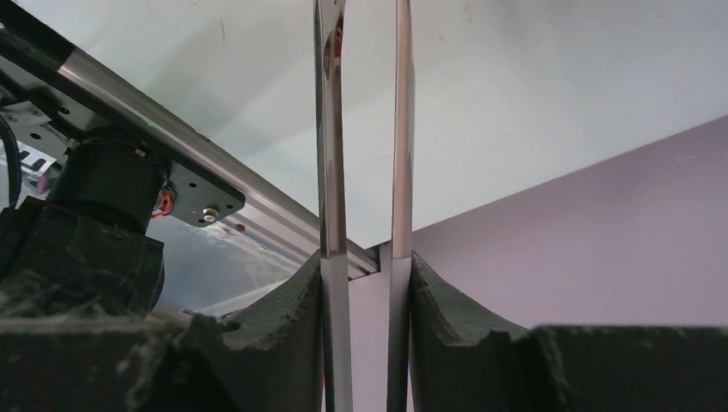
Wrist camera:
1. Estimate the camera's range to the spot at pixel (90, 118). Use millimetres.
257 mm, roughly.
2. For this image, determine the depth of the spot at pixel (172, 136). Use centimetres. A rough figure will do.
Depth: 28 cm.
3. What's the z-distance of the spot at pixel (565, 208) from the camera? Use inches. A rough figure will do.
It's 15 in away.
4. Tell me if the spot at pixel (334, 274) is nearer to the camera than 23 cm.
Yes.
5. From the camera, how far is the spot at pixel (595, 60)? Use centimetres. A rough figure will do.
Looks like 25 cm.
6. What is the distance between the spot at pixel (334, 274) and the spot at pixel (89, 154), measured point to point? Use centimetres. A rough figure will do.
The distance is about 24 cm.
